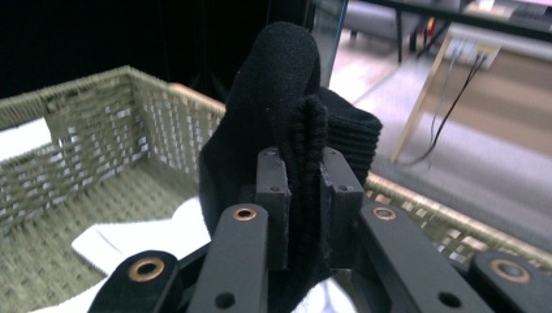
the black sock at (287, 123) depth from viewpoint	0.09 metres
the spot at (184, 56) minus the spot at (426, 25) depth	-1.63 metres
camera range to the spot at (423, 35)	3.13 metres
